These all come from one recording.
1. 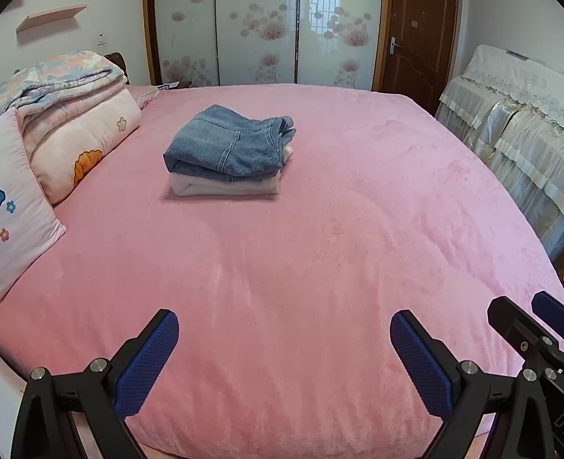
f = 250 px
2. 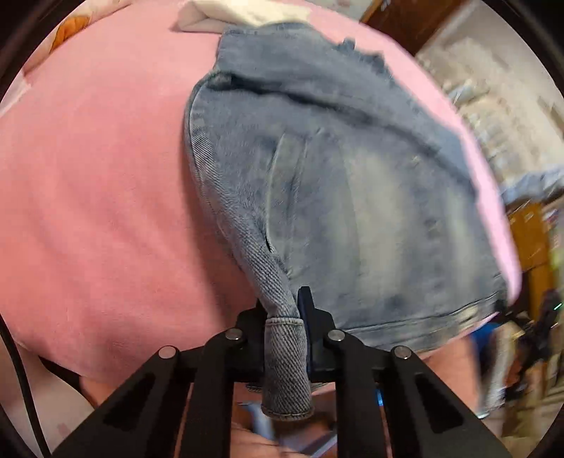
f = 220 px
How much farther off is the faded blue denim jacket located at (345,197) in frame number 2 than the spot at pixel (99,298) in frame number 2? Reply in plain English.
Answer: With the spot at pixel (99,298) in frame number 2 set to zero depth, the faded blue denim jacket located at (345,197) in frame number 2 sits at 3.2 in.
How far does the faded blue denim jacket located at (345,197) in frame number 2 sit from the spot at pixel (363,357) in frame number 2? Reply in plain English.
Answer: Straight-line distance, the spot at pixel (363,357) in frame number 2 to the faded blue denim jacket located at (345,197) in frame number 2: 5.0 in.
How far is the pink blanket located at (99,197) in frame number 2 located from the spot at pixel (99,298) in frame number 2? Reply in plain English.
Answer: Taking depth into account, the pink blanket located at (99,197) in frame number 2 and the spot at pixel (99,298) in frame number 2 are 2.5 in apart.
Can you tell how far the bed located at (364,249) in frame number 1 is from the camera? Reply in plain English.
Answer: The range from the camera to the bed located at (364,249) in frame number 1 is 20.1 in.
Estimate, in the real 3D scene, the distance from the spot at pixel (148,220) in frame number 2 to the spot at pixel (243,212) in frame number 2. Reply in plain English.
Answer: The distance from the spot at pixel (148,220) in frame number 2 to the spot at pixel (243,212) in frame number 2 is 2.3 in.
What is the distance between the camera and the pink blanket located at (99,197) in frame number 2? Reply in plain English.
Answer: The distance from the camera to the pink blanket located at (99,197) in frame number 2 is 3.9 in.
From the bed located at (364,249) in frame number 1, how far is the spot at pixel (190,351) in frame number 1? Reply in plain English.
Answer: A string stretched from the bed located at (364,249) in frame number 1 to the spot at pixel (190,351) in frame number 1 would measure 15.3 in.
